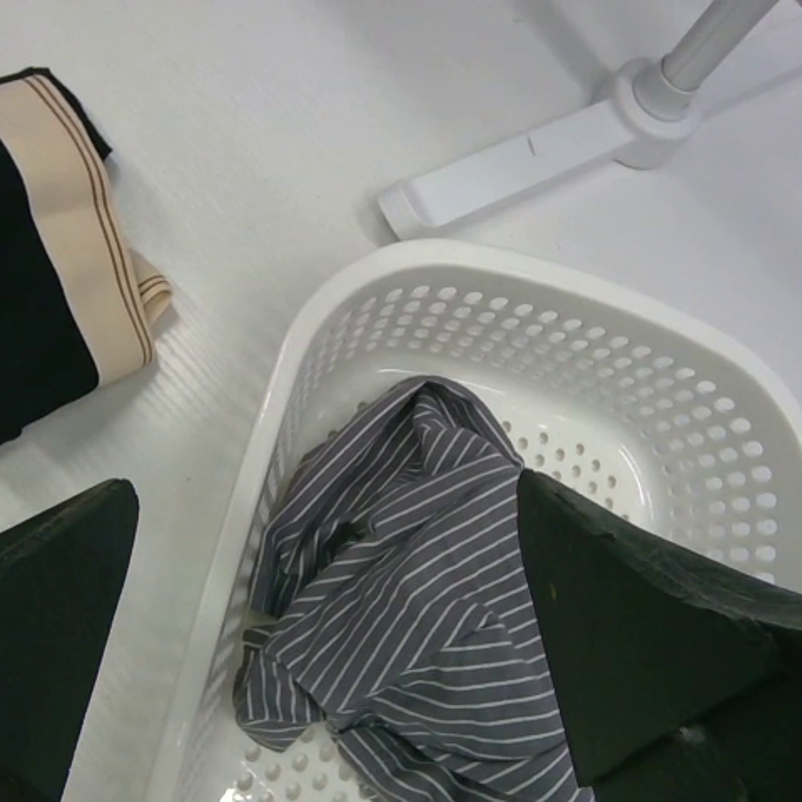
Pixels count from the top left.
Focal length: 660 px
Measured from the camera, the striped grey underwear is 23.9 cm away.
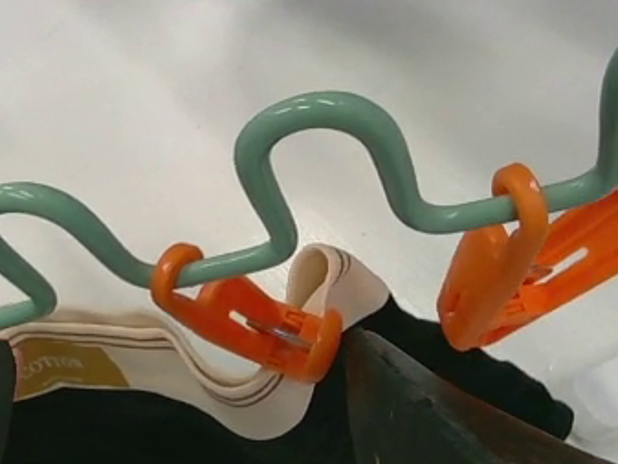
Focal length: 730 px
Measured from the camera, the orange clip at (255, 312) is 16.0 cm away.
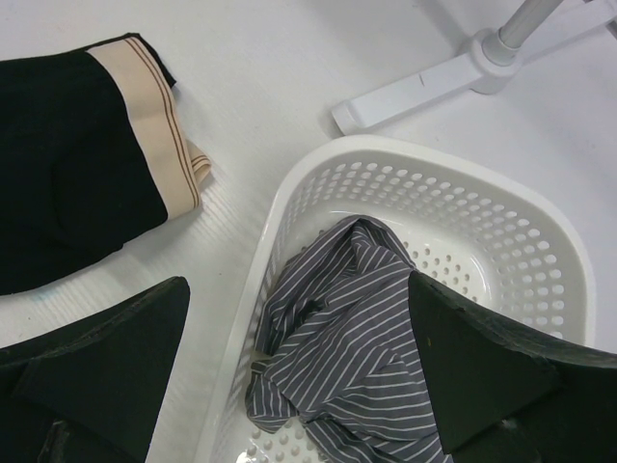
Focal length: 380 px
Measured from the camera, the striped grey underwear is 23.6 cm away.
